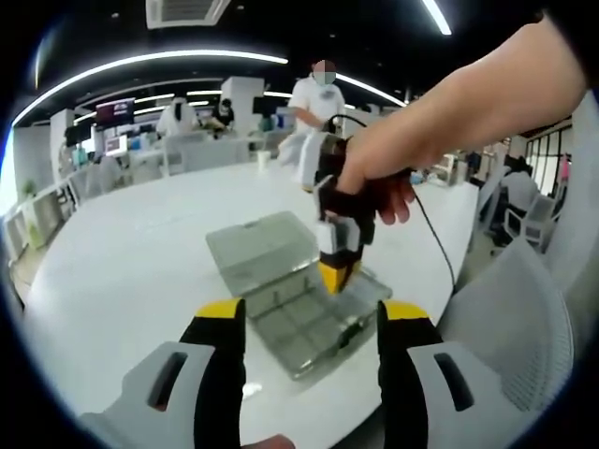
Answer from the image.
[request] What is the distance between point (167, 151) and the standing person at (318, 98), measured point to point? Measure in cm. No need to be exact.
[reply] 141 cm
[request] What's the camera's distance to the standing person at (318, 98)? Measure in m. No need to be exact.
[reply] 1.44 m
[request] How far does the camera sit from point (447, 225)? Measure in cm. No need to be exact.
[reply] 52 cm
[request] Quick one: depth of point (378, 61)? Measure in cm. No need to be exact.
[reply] 316 cm
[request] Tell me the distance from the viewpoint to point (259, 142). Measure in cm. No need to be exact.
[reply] 286 cm
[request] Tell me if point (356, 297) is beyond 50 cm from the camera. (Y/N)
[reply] N
